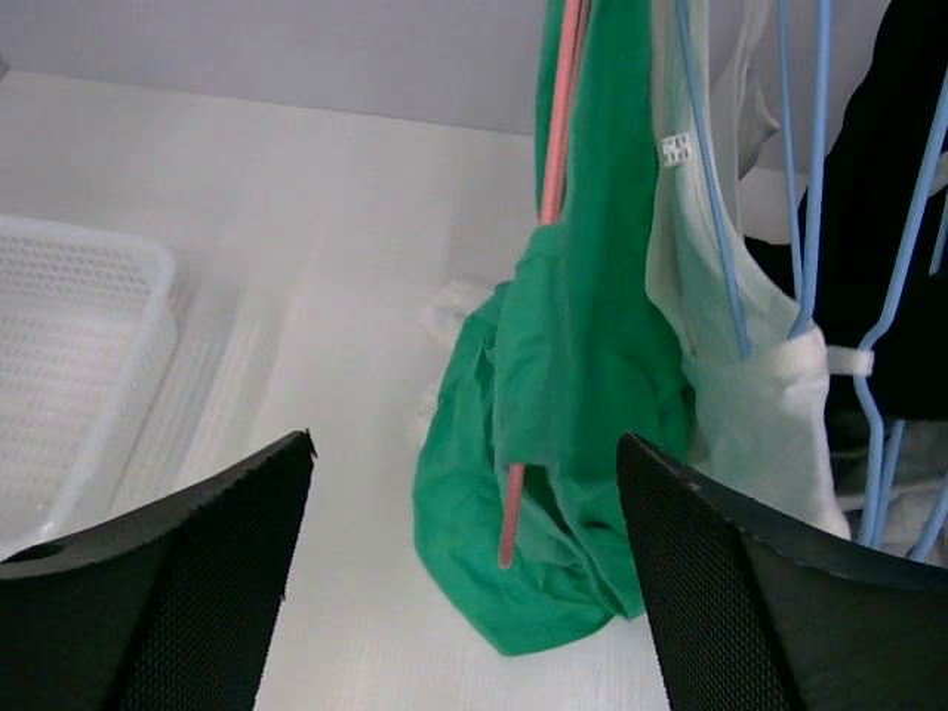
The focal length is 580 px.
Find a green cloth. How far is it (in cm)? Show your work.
Location: (608, 378)
Edge pixels: (499, 649), (649, 102)
Size in the image = √((649 − 499)² + (649 − 102)²) = 567 px
True size ≈ 40.2 cm
Depth = focal length × true size ÷ size in the image = 580 × 40.2 ÷ 567 = 41.1 cm
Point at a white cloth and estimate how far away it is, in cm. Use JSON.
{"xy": [762, 428], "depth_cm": 19.4}
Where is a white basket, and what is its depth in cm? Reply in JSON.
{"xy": [86, 325], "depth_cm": 55.8}
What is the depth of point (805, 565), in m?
0.07
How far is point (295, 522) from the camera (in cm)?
13.6
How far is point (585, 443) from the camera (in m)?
0.38
